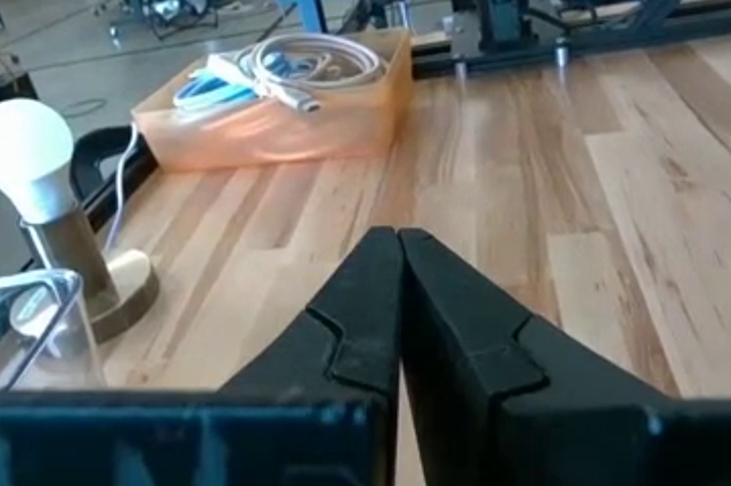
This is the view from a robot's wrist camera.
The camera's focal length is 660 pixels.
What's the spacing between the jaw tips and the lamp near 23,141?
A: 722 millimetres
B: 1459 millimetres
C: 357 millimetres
C
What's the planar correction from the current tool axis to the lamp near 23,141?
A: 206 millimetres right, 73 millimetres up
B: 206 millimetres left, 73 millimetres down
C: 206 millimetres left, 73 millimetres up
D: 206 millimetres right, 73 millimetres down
B
